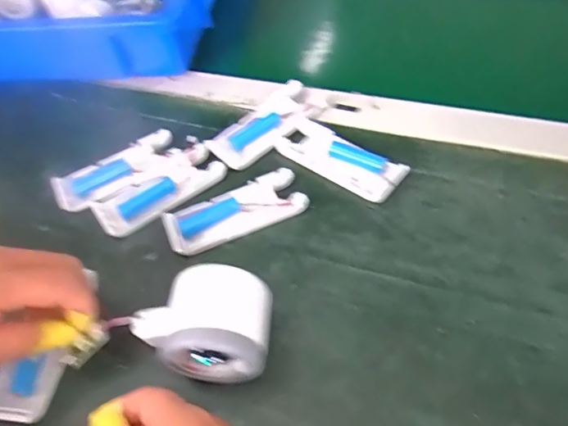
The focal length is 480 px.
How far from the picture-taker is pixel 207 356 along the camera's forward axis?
0.285 meters

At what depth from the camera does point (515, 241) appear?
1.126 ft

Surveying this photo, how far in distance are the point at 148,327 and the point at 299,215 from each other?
0.454 feet

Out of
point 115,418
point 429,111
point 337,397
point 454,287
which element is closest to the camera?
point 115,418

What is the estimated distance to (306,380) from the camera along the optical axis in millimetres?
301

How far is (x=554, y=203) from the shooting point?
1.175 ft

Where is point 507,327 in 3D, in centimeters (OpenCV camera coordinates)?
(14.1, 7.2, 30.5)

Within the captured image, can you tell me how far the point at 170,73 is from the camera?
1.606 ft

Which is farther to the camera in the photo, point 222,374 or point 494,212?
point 494,212

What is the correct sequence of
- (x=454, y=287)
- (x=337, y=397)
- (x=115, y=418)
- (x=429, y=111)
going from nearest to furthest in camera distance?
(x=115, y=418), (x=337, y=397), (x=454, y=287), (x=429, y=111)

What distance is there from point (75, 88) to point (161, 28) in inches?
5.18

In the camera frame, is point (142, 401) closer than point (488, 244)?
Yes

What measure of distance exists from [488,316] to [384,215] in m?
0.103

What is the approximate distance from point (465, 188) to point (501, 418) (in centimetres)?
17.0

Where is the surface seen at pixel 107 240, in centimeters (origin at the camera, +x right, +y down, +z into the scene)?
(-13.9, 2.2, 38.2)

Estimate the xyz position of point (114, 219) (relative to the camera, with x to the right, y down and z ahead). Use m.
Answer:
(-0.134, 0.005, 0.382)

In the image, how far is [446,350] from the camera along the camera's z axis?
30.2 cm

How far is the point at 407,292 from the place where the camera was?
33.0cm

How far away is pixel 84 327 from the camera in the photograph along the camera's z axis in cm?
30.4

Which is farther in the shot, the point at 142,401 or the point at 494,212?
the point at 494,212

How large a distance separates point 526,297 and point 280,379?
16.9 cm

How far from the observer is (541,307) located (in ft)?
1.022

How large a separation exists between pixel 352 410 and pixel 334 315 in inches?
2.40
